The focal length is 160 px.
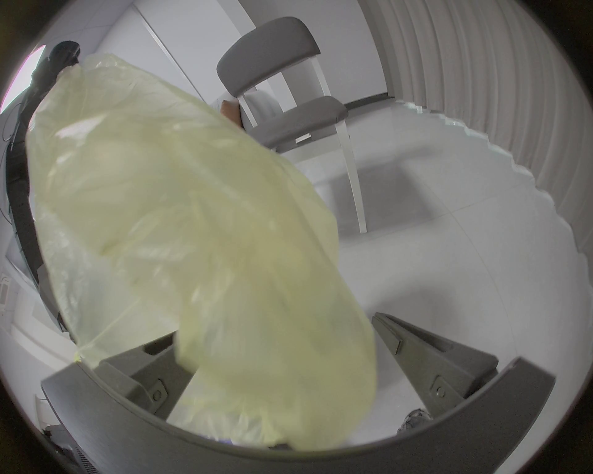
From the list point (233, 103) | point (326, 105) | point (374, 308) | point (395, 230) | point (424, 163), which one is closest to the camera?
point (326, 105)

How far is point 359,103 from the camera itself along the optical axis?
1511 millimetres

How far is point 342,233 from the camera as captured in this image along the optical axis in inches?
25.06

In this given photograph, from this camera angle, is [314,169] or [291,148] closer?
[291,148]

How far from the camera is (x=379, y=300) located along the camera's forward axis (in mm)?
436

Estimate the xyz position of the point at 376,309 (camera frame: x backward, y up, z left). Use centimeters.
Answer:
(-42.5, -21.9, -24.4)

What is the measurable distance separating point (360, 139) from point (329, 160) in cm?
32.4

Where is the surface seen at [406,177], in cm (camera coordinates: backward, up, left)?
(-64.8, 29.0, -53.7)

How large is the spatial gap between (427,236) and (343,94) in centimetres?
194.4

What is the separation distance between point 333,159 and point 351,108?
1.291 m

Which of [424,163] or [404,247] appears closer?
[404,247]

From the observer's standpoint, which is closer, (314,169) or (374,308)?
(374,308)

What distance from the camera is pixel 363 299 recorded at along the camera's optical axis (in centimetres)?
45.9

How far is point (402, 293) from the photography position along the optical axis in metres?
0.412

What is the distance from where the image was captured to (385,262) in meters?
0.492

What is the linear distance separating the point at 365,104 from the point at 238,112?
1.565m

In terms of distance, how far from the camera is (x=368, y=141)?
0.955 m

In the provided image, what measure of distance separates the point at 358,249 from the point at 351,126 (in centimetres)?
127.4

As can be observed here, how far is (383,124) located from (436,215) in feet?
3.326

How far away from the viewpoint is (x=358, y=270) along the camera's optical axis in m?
0.522

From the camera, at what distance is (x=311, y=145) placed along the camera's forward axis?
1.160ft

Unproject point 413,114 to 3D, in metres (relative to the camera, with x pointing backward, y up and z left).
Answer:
(-0.982, 1.083, -1.038)

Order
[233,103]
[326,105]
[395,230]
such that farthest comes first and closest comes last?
[233,103] → [395,230] → [326,105]
